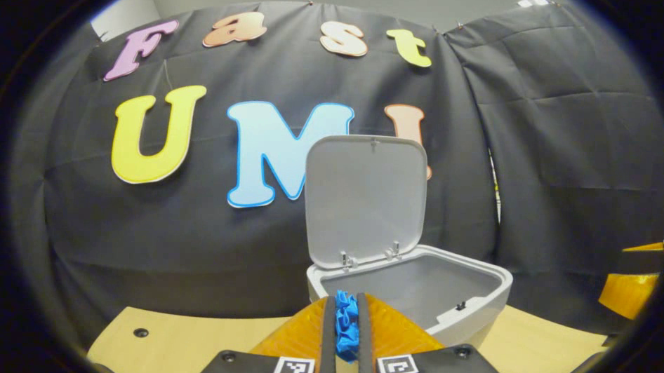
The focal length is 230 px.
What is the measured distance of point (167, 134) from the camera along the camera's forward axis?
0.490 metres

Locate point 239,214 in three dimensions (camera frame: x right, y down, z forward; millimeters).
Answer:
(-238, 80, 539)

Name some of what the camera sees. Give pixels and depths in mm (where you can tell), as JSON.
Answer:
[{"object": "bin", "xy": [421, 289]}, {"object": "worktop", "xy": [182, 353]}, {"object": "lid", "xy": [367, 197], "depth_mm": 334}]

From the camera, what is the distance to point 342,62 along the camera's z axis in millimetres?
696

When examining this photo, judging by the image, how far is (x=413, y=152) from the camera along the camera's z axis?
359 millimetres

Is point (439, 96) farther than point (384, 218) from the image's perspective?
Yes

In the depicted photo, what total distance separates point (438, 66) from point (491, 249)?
0.990 meters

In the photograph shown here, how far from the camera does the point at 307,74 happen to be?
650 mm

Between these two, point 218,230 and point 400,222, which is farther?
point 218,230

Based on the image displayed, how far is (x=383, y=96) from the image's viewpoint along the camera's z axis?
74.4 centimetres

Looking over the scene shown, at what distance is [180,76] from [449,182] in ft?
3.255

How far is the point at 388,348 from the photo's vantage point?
0.071m

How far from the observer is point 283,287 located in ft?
1.828

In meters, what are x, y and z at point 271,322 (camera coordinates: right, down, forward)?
(-0.162, 0.403, 0.475)

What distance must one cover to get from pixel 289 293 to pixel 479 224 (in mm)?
770

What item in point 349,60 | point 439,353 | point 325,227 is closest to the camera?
point 439,353

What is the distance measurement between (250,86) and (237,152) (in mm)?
241

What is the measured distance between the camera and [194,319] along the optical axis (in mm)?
442
